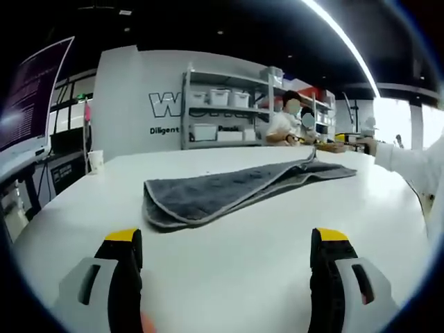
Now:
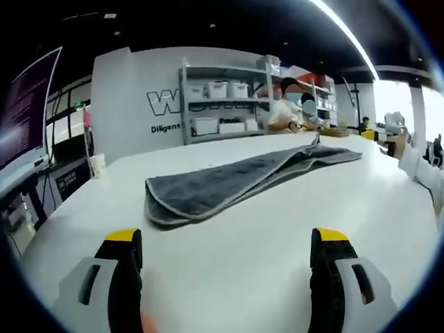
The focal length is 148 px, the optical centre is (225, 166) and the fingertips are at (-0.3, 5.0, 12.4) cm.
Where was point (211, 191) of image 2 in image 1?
[209, 198]
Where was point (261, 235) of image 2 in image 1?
[257, 242]
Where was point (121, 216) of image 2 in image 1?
[118, 215]
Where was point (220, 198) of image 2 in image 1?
[217, 206]
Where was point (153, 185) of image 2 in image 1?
[152, 187]
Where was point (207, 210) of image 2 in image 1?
[204, 216]
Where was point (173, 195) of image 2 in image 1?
[172, 199]
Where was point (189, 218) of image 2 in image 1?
[187, 223]
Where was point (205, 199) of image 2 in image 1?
[202, 205]
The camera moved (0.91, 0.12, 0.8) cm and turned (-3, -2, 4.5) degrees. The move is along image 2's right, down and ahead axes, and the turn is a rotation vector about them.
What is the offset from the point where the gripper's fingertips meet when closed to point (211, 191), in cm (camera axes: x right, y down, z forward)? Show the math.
Same point in image 1: (209, 198)
Lens distortion: small
Without the rotation = (209, 198) rotated by (3, 2, -4.5) degrees = (217, 191)
Disparity in x = 217 − 211 = 6 px, too small to triangulate
Depth ≈ 24.0 cm
Right of the camera ≈ -2.2 cm
Down from the camera ≈ 4.2 cm
From the fingertips = (right, down, depth) − fingertips = (-2.2, 4.2, 24.0) − (-0.3, 5.0, 12.4) = (-1.9, -0.8, 11.6) cm
Between the fingers? no
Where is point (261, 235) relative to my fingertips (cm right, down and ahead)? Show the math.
Same point in image 1: (257, 242)
Lens distortion: too large to triangulate
Depth ≈ 15.3 cm
Right of the camera ≈ 4.2 cm
Down from the camera ≈ 8.0 cm
From the fingertips = (right, down, depth) − fingertips = (4.2, 8.0, 15.3) − (-0.3, 5.0, 12.4) = (4.5, 3.0, 2.9) cm
Between the fingers? no
